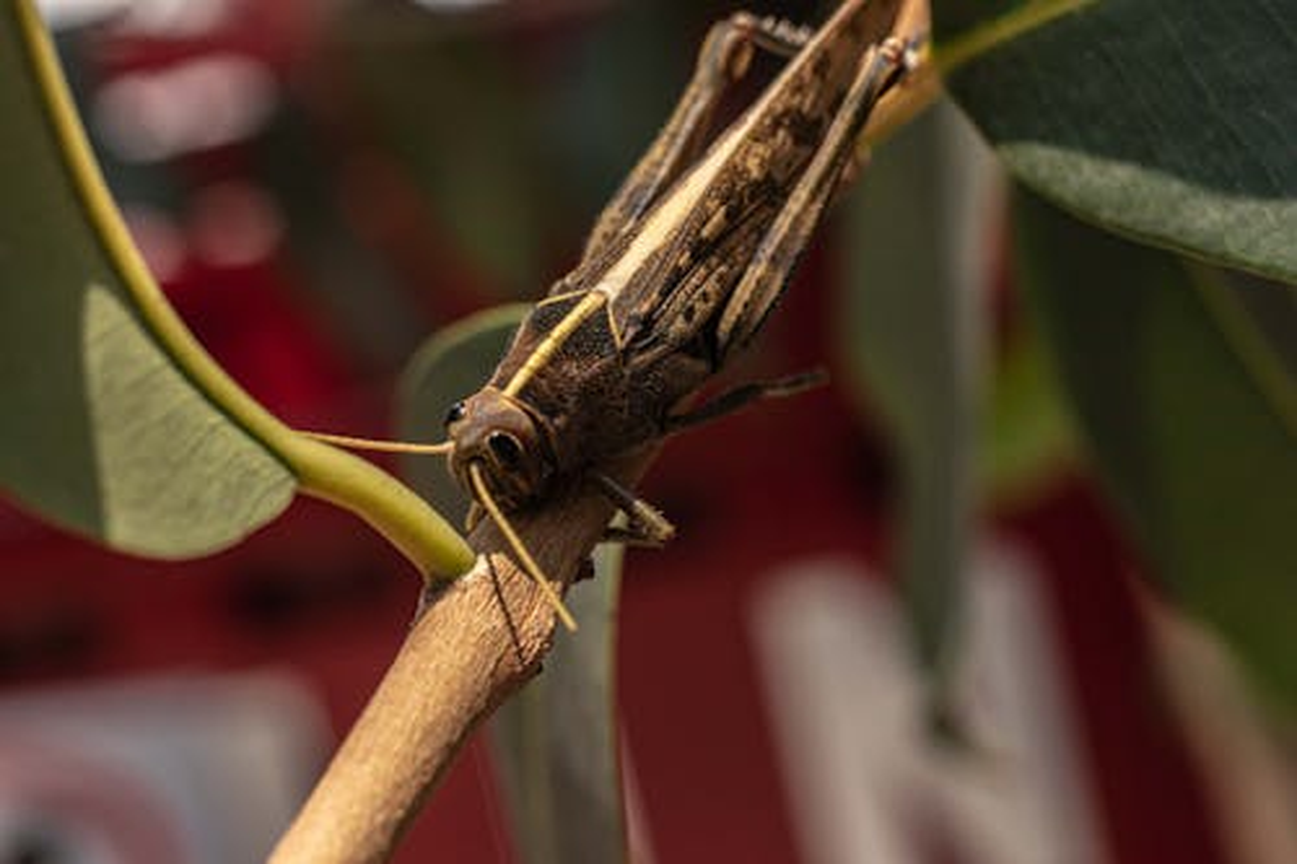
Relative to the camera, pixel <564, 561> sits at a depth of 0.213m.
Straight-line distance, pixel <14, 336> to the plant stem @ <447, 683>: 0.061m.
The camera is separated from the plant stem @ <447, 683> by 0.198m.
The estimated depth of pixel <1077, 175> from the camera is 0.236m.
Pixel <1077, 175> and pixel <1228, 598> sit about 0.077m from each other.
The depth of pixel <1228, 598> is 0.295m.
